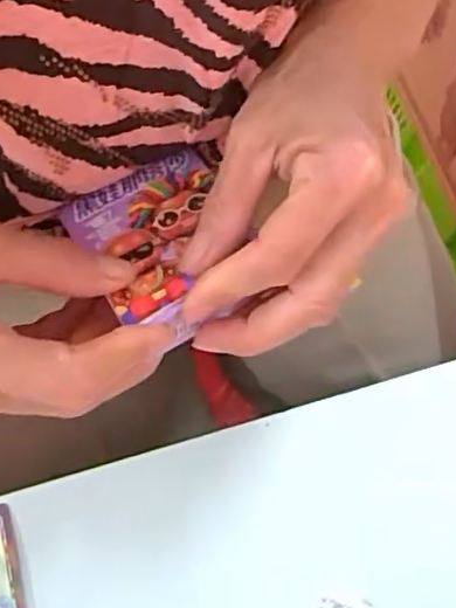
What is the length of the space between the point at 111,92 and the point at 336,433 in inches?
7.80

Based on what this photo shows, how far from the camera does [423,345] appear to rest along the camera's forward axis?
47.5 cm

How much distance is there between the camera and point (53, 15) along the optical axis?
0.712ft

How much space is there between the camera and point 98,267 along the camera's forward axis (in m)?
0.26

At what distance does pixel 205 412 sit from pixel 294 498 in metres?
0.19

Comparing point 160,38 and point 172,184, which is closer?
point 160,38

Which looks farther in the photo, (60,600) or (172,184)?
(60,600)

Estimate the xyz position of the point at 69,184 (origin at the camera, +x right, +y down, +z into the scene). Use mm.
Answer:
(-64, -49, 280)

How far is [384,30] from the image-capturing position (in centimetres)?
27.2

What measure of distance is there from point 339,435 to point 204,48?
0.662 ft

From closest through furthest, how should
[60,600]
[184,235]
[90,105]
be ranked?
[90,105], [184,235], [60,600]

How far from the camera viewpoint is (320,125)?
0.24m

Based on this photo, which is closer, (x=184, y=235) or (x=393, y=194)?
(x=393, y=194)

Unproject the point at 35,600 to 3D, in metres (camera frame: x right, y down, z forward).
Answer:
(-0.087, 0.133, 0.330)

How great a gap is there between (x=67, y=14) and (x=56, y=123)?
44mm

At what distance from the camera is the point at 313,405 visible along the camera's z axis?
1.162 ft

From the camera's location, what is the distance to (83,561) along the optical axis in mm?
334

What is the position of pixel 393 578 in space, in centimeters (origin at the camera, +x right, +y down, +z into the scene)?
(7.7, 12.6, 33.4)

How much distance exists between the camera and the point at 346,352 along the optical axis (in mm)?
468

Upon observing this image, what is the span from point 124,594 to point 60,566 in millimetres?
33

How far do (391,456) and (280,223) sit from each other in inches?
6.55

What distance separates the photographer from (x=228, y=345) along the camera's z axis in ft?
0.86

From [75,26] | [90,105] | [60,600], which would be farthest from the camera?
[60,600]
